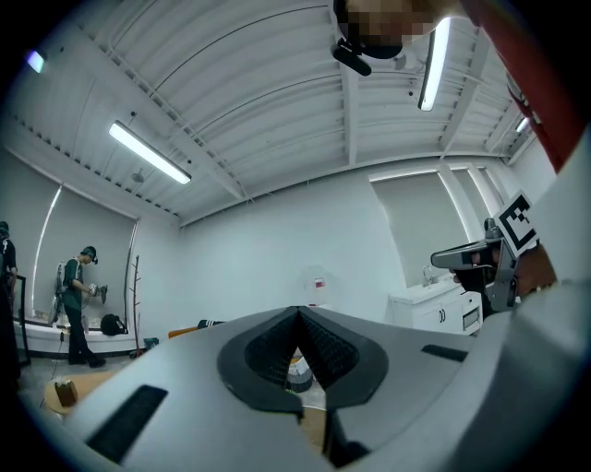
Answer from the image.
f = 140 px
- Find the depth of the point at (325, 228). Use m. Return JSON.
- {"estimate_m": 1.989}
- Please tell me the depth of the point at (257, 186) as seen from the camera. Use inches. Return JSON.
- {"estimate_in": 93.5}
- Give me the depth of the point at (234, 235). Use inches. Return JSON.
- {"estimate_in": 96.1}
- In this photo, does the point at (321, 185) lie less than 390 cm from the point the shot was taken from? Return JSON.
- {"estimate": true}
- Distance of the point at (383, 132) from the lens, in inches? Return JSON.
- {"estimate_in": 59.7}
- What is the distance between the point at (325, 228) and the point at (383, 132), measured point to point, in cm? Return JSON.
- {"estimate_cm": 167.4}
